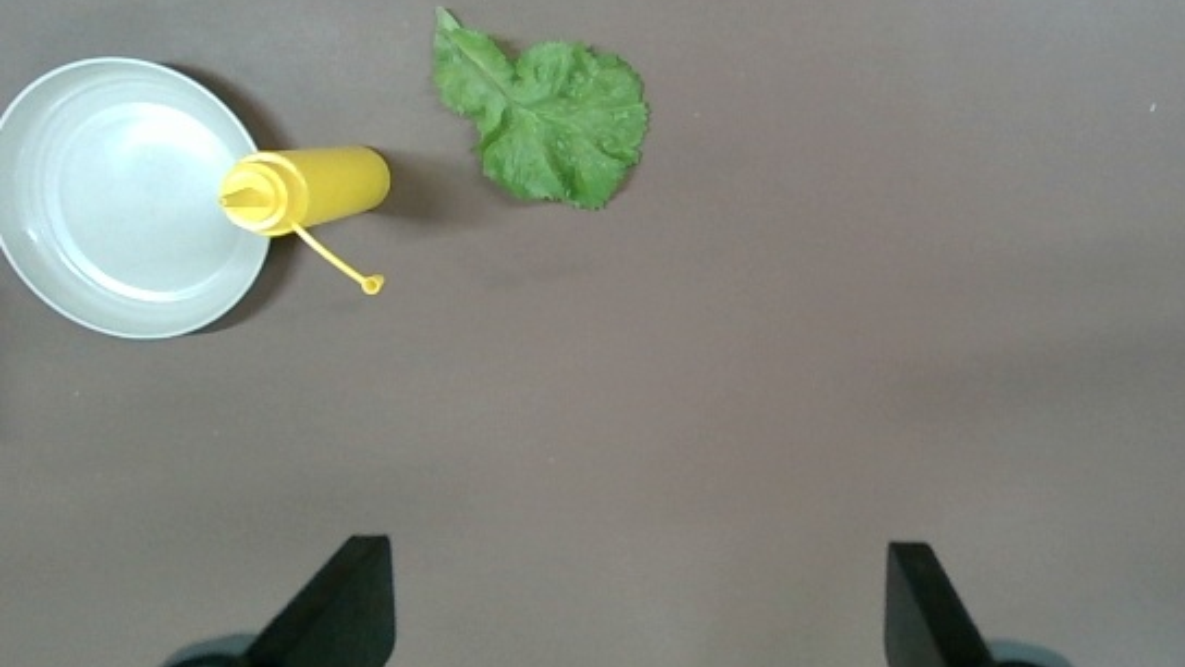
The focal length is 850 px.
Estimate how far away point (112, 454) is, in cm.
64.3
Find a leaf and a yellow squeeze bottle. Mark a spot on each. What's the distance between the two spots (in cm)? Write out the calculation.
Leaf: at (558, 118), depth ~ 59.3 cm
Yellow squeeze bottle: at (288, 190), depth ~ 46.4 cm
Gap across the image ~ 14.1 cm
Depth gap = 59.3 - 46.4 = 12.9 cm
Distance = sqrt(gap across the image**2 + depth gap**2) = sqrt(14.1**2 + 12.9**2) = 19.1 cm
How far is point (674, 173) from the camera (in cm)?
60.9
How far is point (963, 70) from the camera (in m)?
0.597
